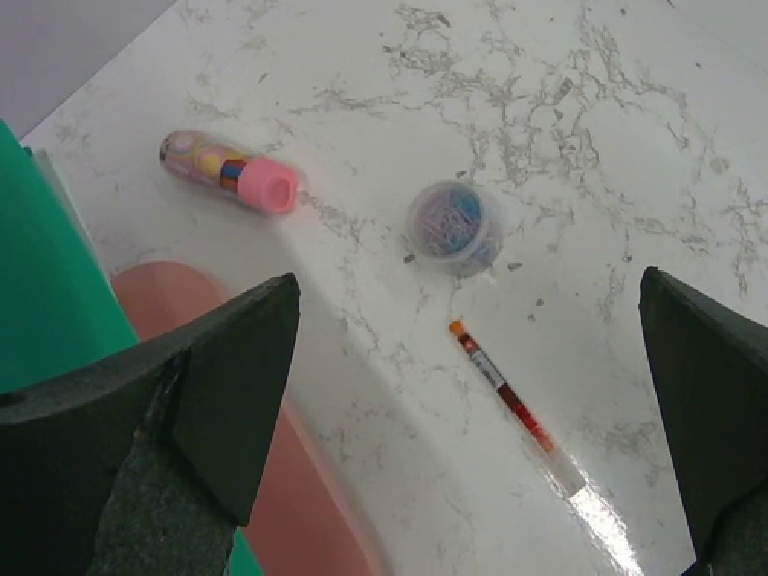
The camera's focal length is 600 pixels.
the pink glue-stick tube at (261, 182) or the pen nearer to camera
Tell me briefly.
=> The pen is the nearer one.
What's the minimum gripper opening that fits around the pink glue-stick tube at (261, 182), in centimeters? Tell me briefly.
=> Around 3.6 cm across.
